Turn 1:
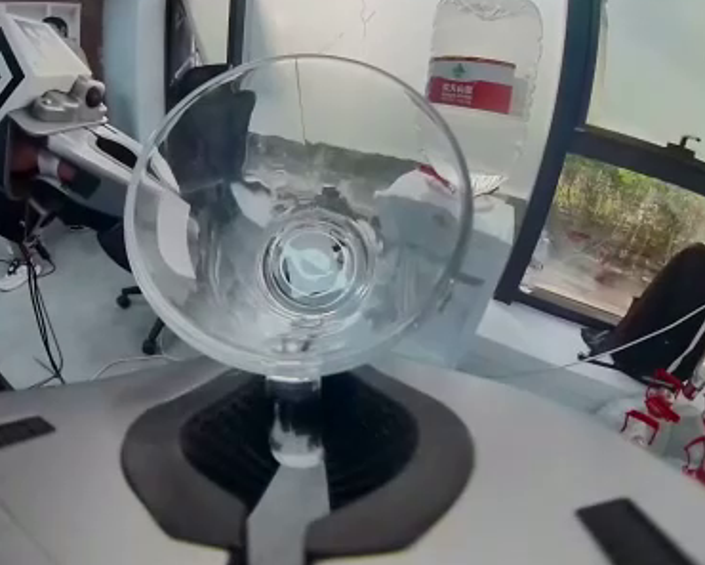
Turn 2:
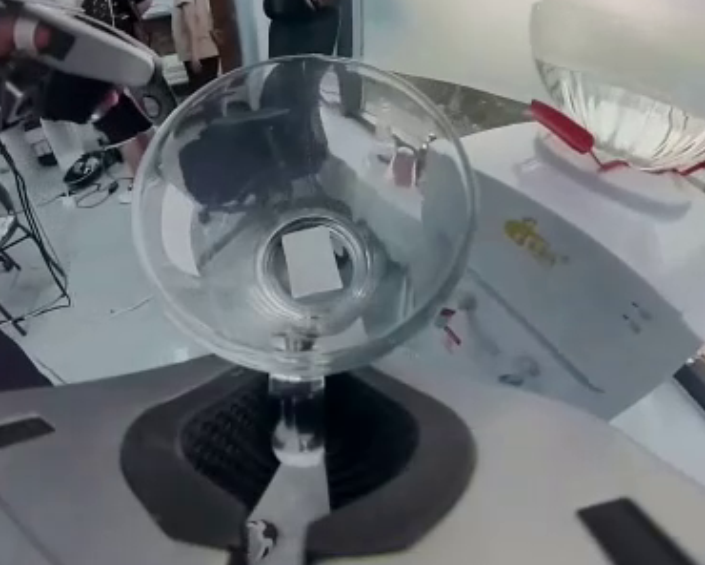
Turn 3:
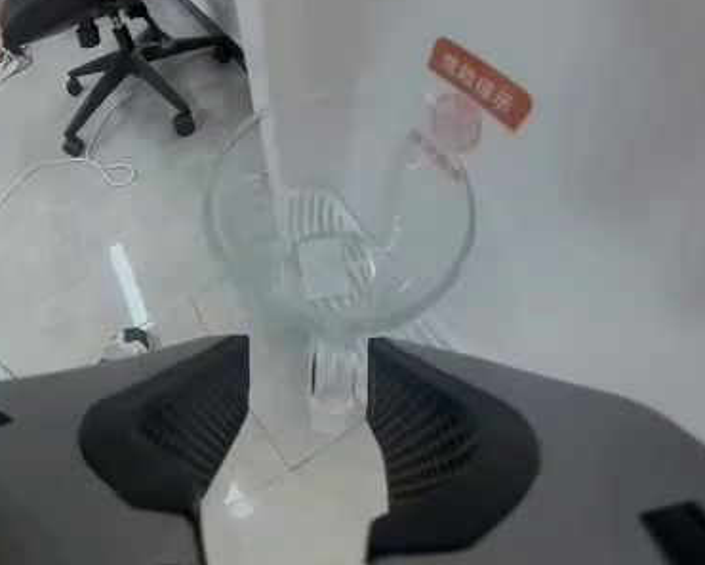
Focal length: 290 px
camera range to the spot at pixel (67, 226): 57 cm
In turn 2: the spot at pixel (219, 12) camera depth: 187 cm
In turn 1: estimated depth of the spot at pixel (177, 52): 155 cm
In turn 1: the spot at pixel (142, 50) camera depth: 136 cm
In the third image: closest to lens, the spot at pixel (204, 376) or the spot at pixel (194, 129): The spot at pixel (204, 376)
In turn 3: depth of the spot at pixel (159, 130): 67 cm
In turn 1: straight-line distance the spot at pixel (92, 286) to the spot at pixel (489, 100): 201 cm
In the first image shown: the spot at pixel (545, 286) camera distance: 116 cm
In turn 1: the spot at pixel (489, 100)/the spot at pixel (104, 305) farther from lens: The spot at pixel (104, 305)
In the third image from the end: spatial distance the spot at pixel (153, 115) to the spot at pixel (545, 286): 288 cm
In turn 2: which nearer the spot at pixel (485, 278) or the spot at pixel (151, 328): The spot at pixel (485, 278)
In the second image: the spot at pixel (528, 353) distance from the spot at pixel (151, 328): 126 cm
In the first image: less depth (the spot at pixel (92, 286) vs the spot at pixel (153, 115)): The spot at pixel (92, 286)
